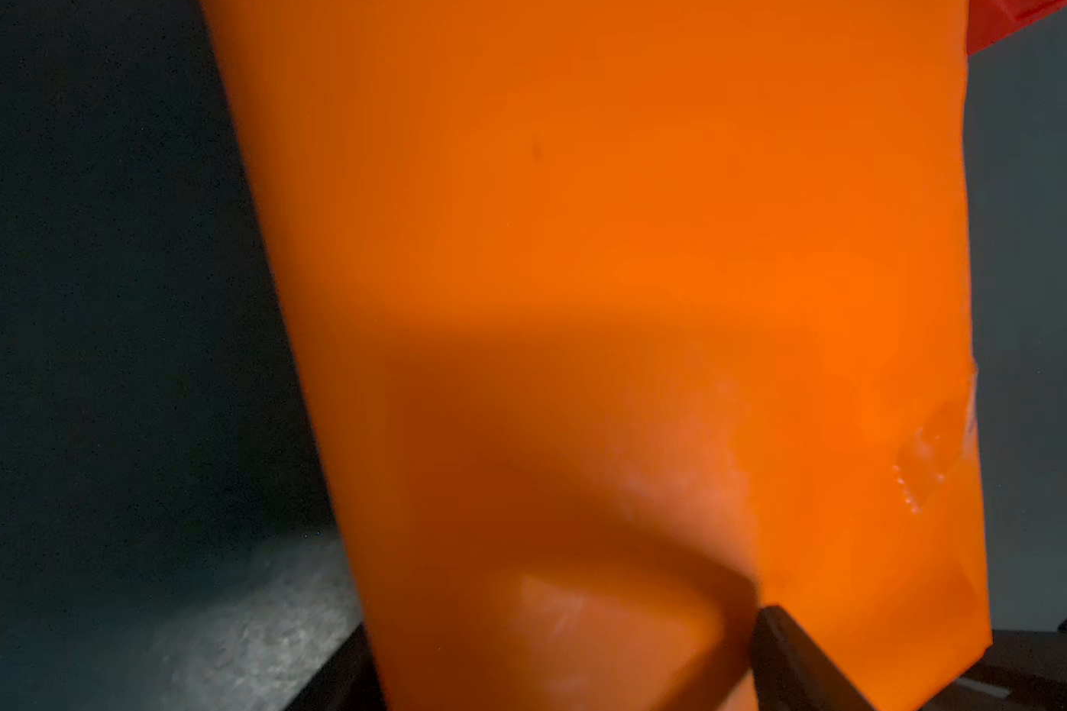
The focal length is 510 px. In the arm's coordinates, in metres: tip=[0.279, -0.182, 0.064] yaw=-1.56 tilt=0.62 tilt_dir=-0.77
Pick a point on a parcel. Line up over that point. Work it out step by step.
Parcel: pixel (602, 227)
Where the gripper would land: (568, 646)
Error right in the picture ≈ -0.008 m, after correcting for the viewing angle (in raw pixels, the point is right of the landing spot)
Error up in the picture ≈ 0.066 m
Picture right, in the arm's axes = (cos(yaw), sin(yaw)) = (cos(-1.56), sin(-1.56)) = (0.011, -1.000)
Picture up, in the arm's axes = (-sin(yaw), cos(yaw)) = (1.000, 0.011)
Move = error right × picture right + error up × picture up = -0.008 × (0.011, -1.000) + 0.066 × (1.000, 0.011) = (0.066, 0.009) m
Target = tip + move = (0.279, -0.182) + (0.066, 0.009) = (0.345, -0.173) m
Length of the move = √(0.066² + 0.009²) = 0.067 m
Lined up before the move (within 0.02 m)? 0.067 ≥ 0.02, so no
